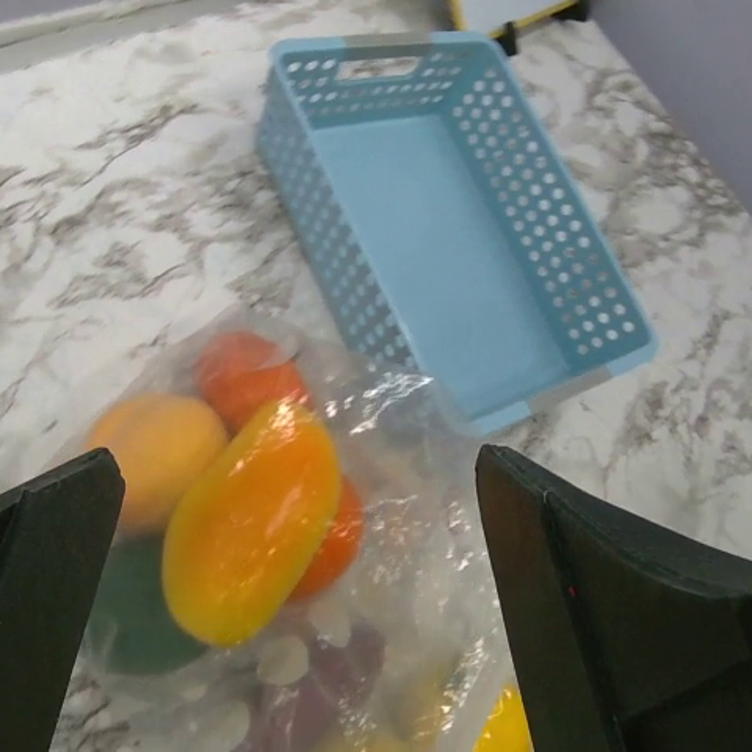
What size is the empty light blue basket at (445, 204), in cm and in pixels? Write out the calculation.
Actual size ≈ 29.4 cm
Opposite edges: (340, 38), (538, 410)
Size in pixels = √((538 - 340)² + (410 - 38)²) = 421 px
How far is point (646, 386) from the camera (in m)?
0.555
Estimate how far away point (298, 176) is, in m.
0.434
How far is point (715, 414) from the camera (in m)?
0.577
